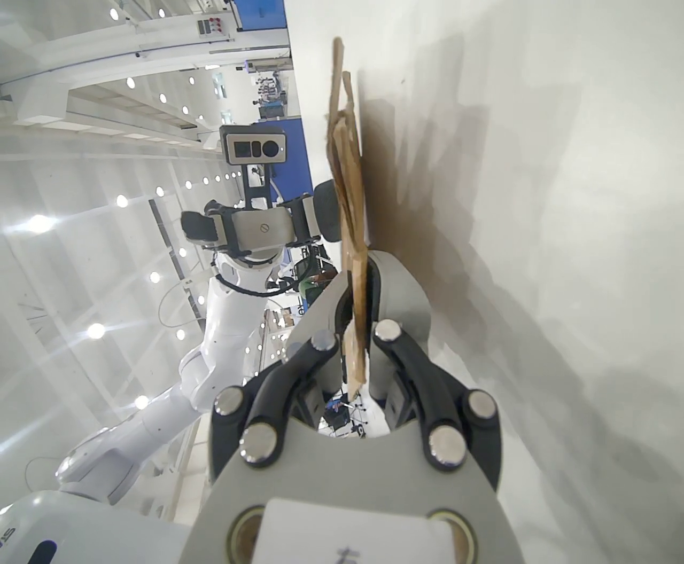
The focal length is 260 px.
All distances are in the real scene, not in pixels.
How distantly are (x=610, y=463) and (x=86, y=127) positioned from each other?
7.01 m

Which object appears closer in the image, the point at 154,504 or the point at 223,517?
the point at 223,517

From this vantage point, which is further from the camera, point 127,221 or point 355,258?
point 127,221

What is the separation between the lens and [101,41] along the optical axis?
3777mm

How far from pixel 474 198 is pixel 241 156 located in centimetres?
25.1

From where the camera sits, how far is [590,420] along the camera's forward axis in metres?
0.07

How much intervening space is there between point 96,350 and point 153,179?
384.5 centimetres

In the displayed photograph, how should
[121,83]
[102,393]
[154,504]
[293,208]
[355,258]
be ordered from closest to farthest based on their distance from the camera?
[355,258]
[293,208]
[154,504]
[102,393]
[121,83]

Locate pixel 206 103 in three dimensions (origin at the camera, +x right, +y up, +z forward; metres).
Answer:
(-3.834, 4.247, 6.346)

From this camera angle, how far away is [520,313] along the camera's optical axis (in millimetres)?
86

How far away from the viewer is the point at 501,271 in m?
0.09

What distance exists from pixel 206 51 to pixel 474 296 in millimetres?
7043

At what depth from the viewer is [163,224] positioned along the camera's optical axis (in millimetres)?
5686

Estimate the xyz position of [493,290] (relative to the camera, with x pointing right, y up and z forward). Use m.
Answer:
(0.053, -0.009, 0.097)

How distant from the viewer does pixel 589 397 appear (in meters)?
0.07

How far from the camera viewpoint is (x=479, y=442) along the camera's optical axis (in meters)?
0.06

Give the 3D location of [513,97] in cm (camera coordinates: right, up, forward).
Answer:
(4.7, 5.0, 7.4)

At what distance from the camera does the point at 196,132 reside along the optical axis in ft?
21.62

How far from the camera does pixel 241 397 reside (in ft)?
0.23

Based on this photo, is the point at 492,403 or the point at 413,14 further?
the point at 413,14

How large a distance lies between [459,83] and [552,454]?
13.5 centimetres

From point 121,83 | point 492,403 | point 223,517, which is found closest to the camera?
point 223,517

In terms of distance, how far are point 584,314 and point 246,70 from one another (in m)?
7.72
